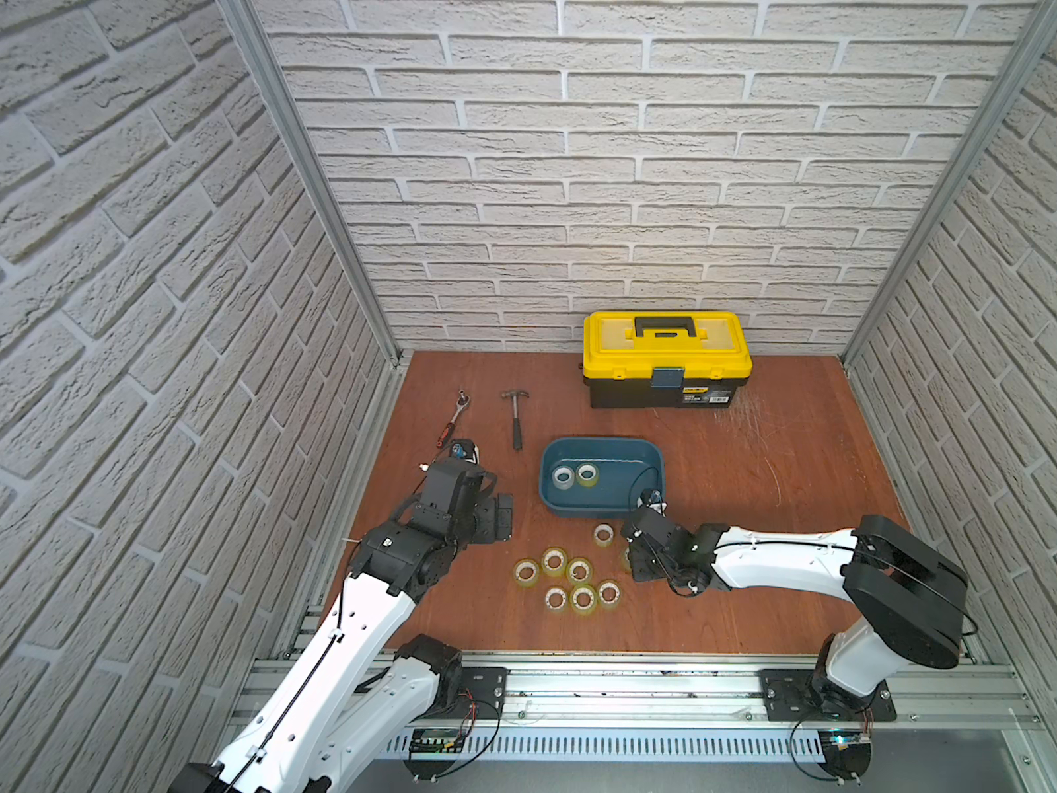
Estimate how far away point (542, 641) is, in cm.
81.4
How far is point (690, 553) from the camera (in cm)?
64.6
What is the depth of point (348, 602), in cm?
47.0
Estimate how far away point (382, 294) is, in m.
1.126
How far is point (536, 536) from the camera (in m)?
0.929
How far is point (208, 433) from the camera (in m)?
0.670
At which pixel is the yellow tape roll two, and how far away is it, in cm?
(525, 572), 87.4 cm
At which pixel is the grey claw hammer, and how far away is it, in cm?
(515, 395), 114.0 cm
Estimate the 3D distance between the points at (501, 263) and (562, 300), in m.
0.165
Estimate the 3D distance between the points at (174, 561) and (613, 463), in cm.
71.6
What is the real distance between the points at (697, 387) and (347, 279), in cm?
80.6
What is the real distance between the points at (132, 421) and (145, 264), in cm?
18.6
